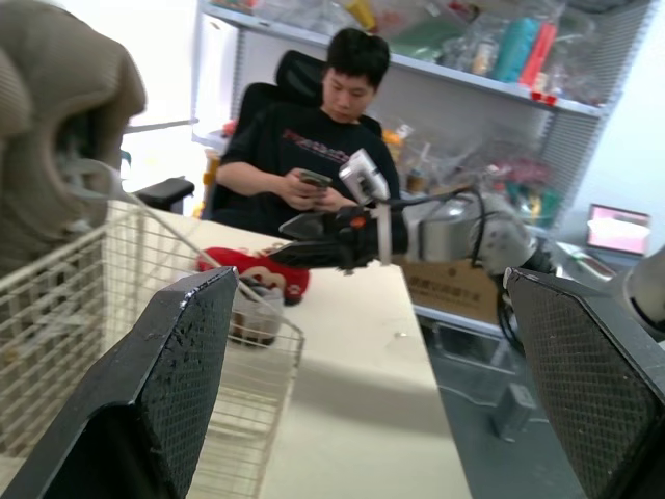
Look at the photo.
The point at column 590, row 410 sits 0.070 m from the camera.
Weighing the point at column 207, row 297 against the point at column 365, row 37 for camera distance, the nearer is the point at column 207, row 297.
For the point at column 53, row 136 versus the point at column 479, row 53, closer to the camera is the point at column 53, row 136.
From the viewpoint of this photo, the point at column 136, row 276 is 0.323 m away.
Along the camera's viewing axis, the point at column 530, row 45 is 1.431 m out.
